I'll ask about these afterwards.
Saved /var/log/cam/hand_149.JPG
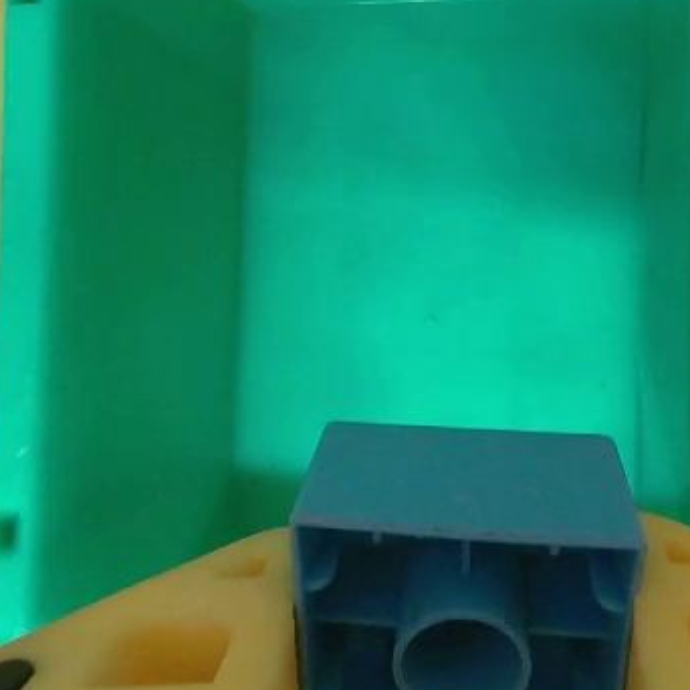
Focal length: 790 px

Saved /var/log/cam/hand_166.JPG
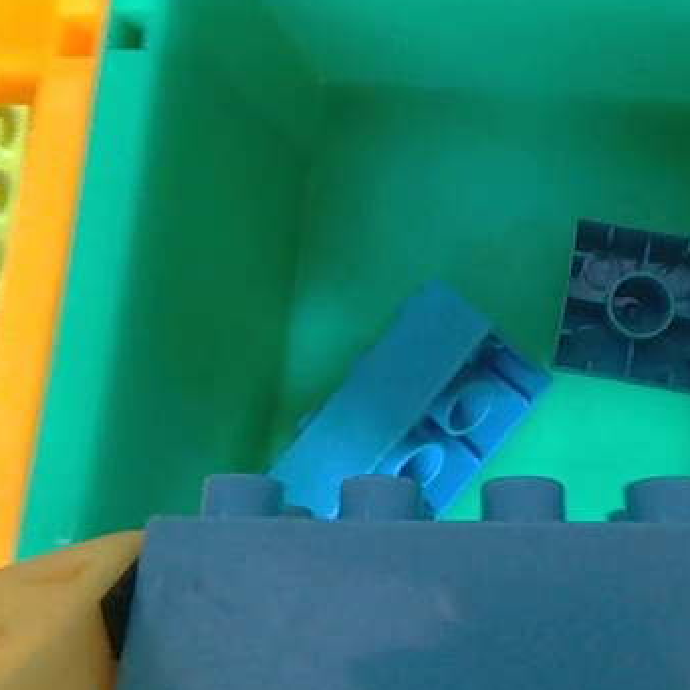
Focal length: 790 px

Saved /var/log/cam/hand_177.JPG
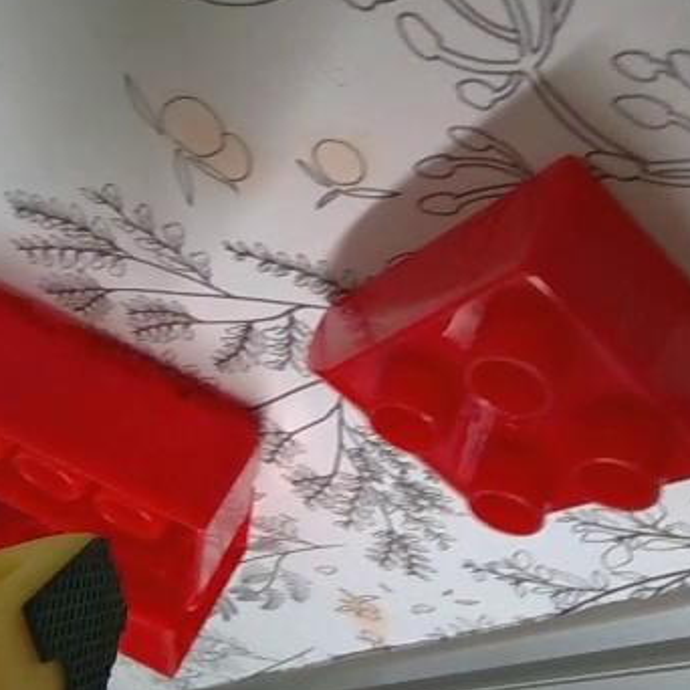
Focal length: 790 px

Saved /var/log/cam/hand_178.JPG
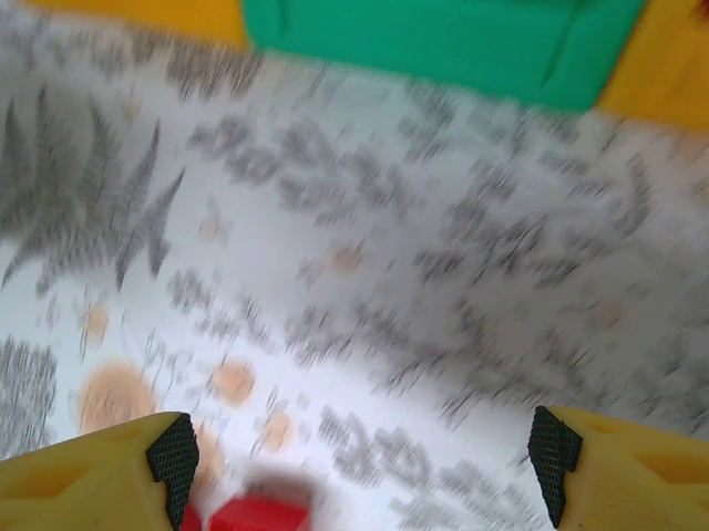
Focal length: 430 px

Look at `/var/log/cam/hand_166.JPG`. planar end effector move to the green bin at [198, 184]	4.3 cm left, then 2.7 cm up
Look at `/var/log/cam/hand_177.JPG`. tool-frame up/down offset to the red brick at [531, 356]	3.3 cm up
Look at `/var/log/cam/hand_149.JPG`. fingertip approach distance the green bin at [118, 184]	6.8 cm
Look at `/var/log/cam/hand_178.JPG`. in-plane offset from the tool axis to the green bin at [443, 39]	2.6 cm right, then 7.9 cm up
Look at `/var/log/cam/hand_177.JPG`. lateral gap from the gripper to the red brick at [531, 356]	0.7 cm right
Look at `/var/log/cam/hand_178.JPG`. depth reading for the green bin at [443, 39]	13.5 cm
